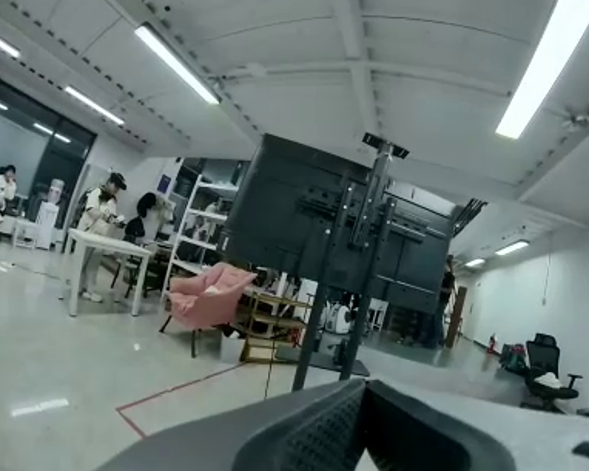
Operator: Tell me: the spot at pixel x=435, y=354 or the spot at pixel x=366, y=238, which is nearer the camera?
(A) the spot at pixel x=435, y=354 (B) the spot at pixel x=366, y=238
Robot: B
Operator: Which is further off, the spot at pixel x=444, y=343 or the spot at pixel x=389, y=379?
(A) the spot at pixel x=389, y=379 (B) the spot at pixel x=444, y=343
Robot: B
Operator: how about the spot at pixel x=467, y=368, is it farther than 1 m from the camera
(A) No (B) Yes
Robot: B
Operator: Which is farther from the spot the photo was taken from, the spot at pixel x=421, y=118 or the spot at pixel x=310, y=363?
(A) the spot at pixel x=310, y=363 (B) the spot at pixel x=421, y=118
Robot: B
